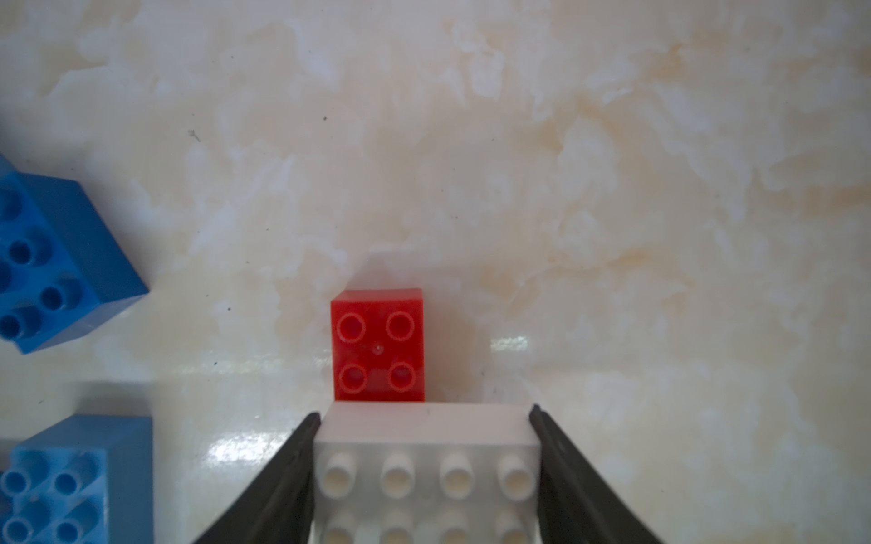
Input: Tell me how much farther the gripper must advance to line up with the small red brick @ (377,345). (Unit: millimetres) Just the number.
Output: 18
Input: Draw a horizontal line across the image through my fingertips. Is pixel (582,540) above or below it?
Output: below
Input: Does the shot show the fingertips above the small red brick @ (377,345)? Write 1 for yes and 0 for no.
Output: 0
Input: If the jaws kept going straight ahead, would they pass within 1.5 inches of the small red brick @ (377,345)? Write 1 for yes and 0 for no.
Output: 1
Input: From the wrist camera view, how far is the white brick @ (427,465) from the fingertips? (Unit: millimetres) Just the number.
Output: 21
